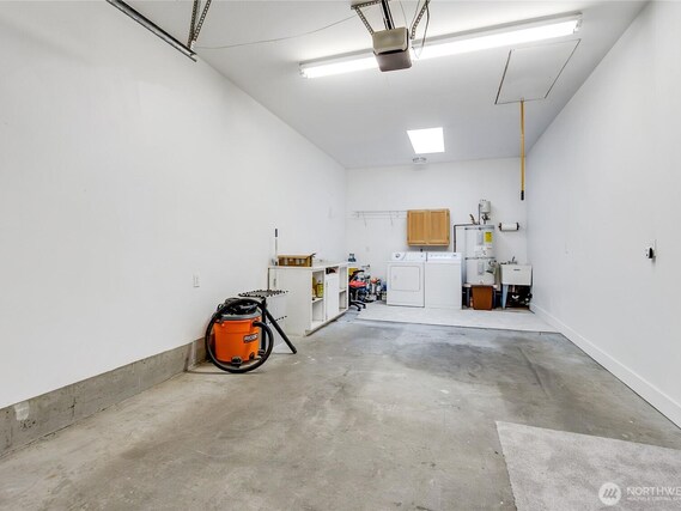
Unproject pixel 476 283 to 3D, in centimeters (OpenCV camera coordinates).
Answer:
(269, 55, 694)

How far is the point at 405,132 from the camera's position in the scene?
18.5 ft

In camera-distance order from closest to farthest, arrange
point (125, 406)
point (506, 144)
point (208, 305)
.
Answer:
point (125, 406) < point (208, 305) < point (506, 144)

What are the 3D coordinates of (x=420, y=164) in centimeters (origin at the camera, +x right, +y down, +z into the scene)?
(177, -204, 776)

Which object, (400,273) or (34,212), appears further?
(400,273)

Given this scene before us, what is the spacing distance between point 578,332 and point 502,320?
1.54 m

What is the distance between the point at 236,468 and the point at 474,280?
626cm

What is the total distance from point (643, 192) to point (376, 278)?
557 centimetres

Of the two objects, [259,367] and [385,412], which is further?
[259,367]

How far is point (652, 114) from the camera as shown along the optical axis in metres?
2.64

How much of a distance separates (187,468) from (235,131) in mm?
3429

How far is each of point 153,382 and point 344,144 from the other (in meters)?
4.98

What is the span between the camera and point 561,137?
478 cm

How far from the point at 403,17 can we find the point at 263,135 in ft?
7.78

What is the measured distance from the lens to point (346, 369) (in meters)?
3.32

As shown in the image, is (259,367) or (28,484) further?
(259,367)

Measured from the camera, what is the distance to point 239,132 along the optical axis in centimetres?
406

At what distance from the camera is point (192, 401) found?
8.42 feet

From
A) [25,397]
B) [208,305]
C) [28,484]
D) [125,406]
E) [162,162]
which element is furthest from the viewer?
[208,305]

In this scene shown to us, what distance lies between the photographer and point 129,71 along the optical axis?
261 centimetres

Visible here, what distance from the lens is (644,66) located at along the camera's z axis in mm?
2766

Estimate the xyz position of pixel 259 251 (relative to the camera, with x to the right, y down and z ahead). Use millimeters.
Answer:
(-1085, -48, 4470)

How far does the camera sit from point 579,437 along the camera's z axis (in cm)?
215
